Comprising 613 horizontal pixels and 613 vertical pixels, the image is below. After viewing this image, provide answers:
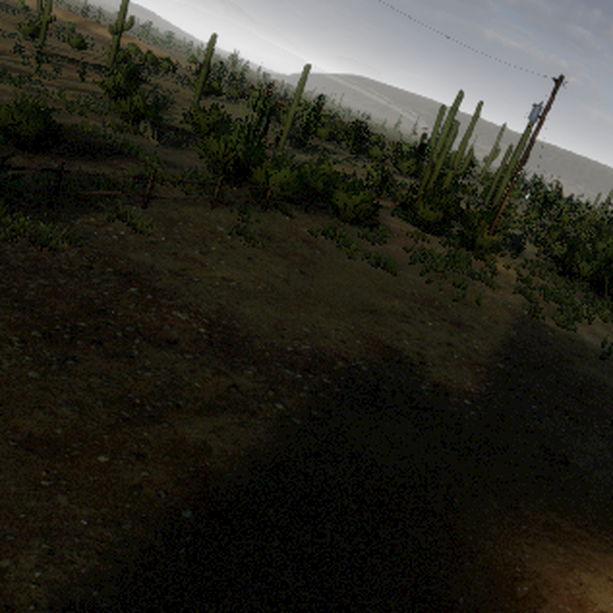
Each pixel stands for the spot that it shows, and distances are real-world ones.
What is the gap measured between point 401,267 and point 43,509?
1549 centimetres

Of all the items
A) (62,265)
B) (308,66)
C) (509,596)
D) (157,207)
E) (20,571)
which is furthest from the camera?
(308,66)

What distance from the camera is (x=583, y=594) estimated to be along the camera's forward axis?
6.48 meters

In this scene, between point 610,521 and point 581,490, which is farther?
point 581,490

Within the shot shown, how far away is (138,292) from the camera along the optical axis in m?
10.4

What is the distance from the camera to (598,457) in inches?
411

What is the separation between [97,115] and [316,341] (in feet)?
75.4

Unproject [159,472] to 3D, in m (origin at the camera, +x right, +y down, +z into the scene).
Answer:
(-1.39, 1.60, 6.12)

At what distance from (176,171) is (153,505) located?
16.2 meters

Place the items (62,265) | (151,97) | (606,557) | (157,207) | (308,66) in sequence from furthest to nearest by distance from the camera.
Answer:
(151,97) > (308,66) > (157,207) > (62,265) > (606,557)

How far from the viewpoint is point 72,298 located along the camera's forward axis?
30.9 feet

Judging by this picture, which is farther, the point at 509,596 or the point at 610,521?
the point at 610,521

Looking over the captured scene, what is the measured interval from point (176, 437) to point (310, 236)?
12.4 meters

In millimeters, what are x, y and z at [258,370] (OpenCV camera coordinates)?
(-653, 900, 8893)

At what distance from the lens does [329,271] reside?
52.4 ft

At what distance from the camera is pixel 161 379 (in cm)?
777

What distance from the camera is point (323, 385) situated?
9055mm

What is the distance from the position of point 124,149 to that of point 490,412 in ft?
53.3

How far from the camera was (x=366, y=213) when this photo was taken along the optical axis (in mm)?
22052

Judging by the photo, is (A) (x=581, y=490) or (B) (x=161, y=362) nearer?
(B) (x=161, y=362)

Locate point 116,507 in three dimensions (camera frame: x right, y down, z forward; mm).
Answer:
(-1617, 1738, 5525)

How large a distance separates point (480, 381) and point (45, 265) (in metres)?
7.99

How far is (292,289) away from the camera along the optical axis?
13513mm
